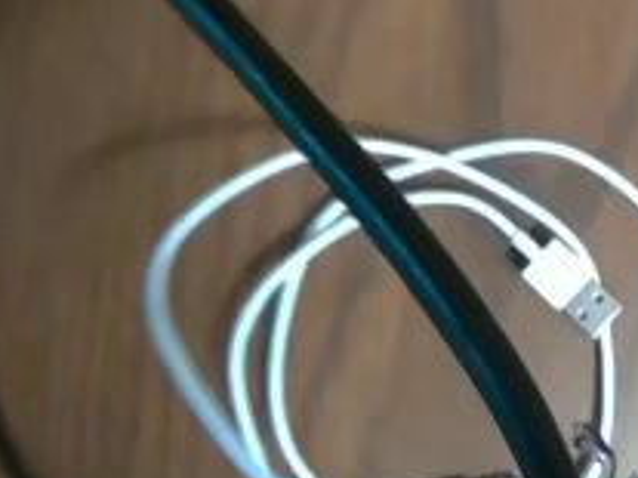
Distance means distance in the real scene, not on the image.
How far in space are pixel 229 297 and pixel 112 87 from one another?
0.198ft

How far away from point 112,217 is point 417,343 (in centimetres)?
8.4

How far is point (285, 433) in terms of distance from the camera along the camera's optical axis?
0.272m

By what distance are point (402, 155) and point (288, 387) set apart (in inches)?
2.65

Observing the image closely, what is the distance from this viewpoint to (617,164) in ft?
0.832

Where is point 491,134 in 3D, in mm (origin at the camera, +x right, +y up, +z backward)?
(45, 27, -258)

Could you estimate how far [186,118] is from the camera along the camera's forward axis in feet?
0.885

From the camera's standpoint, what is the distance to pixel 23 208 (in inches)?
10.95

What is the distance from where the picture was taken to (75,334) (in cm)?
27.9

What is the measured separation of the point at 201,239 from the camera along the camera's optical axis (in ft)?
0.890

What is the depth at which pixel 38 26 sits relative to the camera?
0.273m

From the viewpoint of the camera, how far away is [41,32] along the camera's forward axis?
0.273 m

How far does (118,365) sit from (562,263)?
0.385ft

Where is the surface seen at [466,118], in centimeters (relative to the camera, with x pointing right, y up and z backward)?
(3.8, 3.1, -25.8)

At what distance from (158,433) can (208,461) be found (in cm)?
1.5

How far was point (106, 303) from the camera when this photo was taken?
0.909 feet

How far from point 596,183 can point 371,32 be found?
70mm

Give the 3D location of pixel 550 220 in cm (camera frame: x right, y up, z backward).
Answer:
(6.0, 0.5, -25.6)
